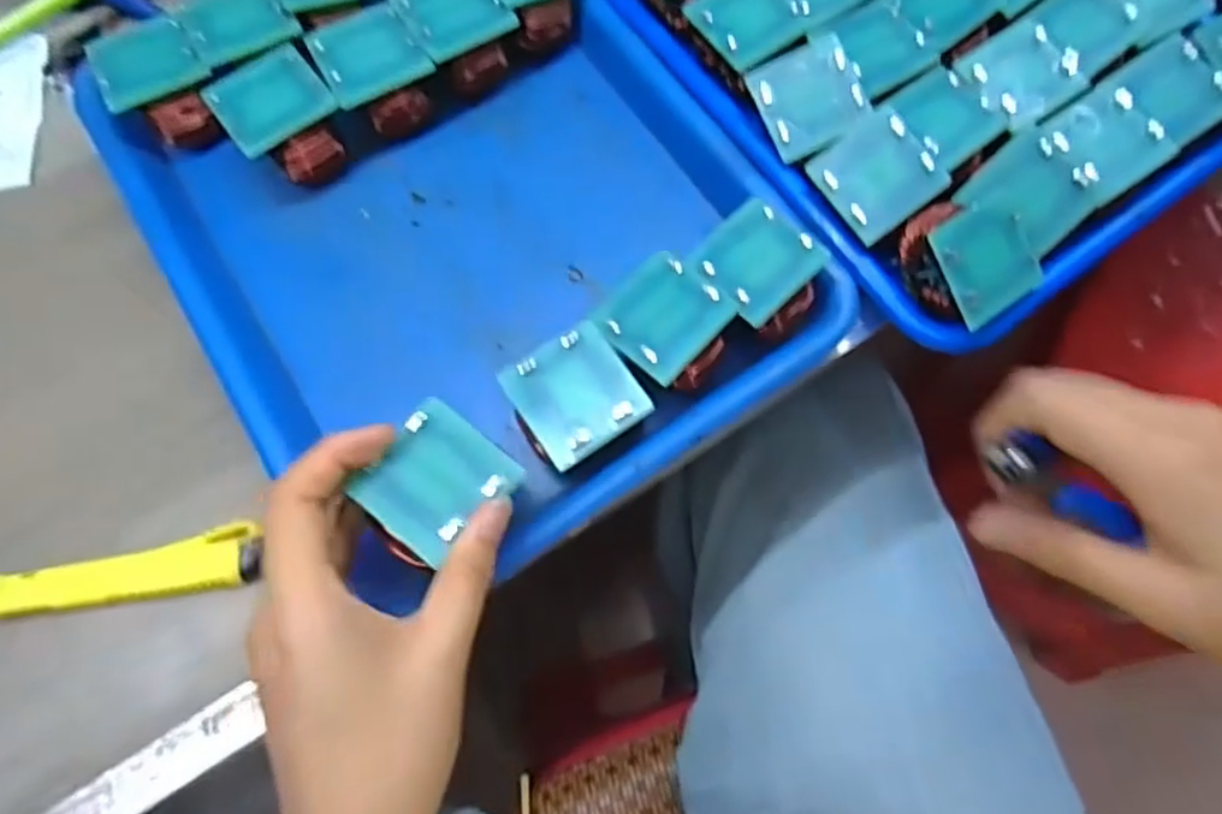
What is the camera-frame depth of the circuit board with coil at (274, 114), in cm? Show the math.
Edges: (248, 61), (329, 181)
Physical size across the line of sight: about 7.0 cm
Size in pixels = sqrt((329 - 248)^2 + (181 - 61)^2) = 145 px
Focal length: about 770 px
Distance = focal length * physical size / size in pixels = 770 * 7.0 / 145 = 37.2 cm
